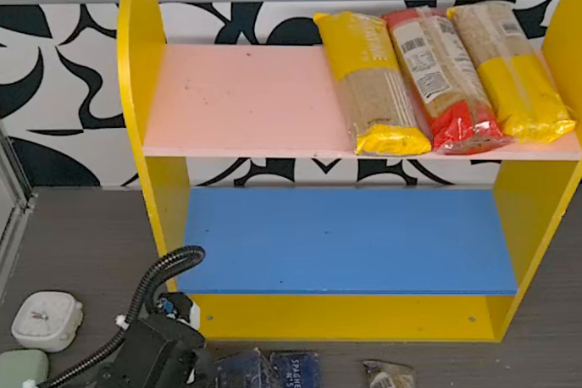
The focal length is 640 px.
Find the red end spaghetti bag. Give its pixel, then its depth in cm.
(446, 82), 72.9 cm
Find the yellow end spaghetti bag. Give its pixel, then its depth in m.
(528, 98), 0.719 m
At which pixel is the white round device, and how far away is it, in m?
(44, 320), 1.001 m
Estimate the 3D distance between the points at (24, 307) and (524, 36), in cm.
83.3
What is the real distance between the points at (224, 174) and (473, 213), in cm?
49.1
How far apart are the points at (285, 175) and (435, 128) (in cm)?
58.6
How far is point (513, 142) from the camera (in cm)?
69.2
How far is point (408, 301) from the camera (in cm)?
105.9
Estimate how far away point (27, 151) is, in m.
1.20
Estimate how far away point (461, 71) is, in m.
0.74
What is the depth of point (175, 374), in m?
0.55
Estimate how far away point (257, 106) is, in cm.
75.7
